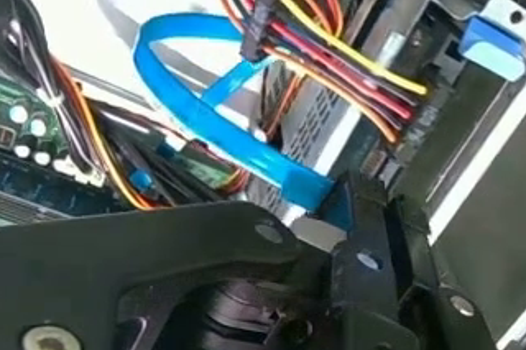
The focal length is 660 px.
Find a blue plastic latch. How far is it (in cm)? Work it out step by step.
Position in the image: (489, 46)
Opposite edges: (487, 67), (505, 32)
Size in the image = √((505 - 487)² + (67 - 32)²) = 39 px
Real size ≈ 1.0 cm
Depth = focal length · real size / size in the image = 660 · 1.0 / 39 = 16.9 cm
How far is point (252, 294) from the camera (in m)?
0.107
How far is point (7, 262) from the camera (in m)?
0.077
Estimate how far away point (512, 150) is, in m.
0.281
